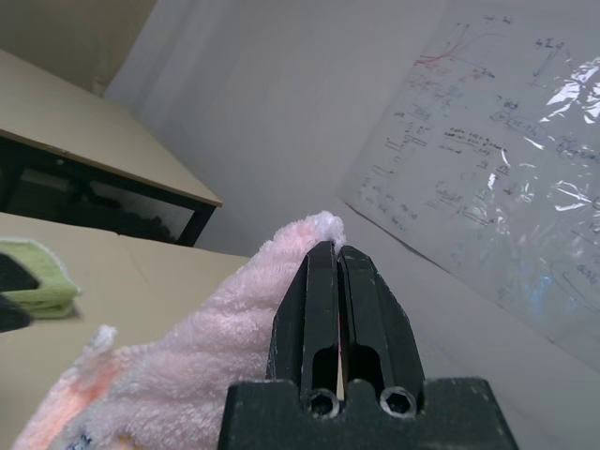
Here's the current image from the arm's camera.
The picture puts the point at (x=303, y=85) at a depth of one hundred ninety-eight centimetres.
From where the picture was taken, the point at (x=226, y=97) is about two hundred thirty-three centimetres away.
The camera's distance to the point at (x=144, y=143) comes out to one hundred sixty-seven centimetres.
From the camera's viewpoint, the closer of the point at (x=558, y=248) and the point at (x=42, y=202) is the point at (x=558, y=248).
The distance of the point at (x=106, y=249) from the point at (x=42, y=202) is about one hundred ninety-two centimetres.
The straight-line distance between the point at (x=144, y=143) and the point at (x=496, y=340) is one hundred sixty-three centimetres.
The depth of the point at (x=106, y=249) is seventy centimetres.
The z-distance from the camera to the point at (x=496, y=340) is one hundred twenty-four centimetres.
